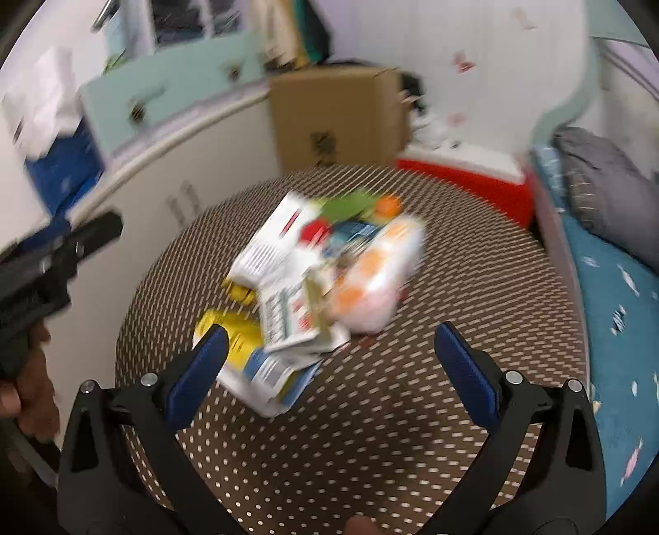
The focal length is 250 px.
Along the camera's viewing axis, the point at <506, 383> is 2.4 inches out.
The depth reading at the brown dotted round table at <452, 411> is 6.7 inches.
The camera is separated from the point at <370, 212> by 11.9 inches.
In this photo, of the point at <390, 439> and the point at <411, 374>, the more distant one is the point at <411, 374>.
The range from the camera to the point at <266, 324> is 7.6 inches.
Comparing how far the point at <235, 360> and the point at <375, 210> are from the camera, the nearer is the point at <235, 360>.
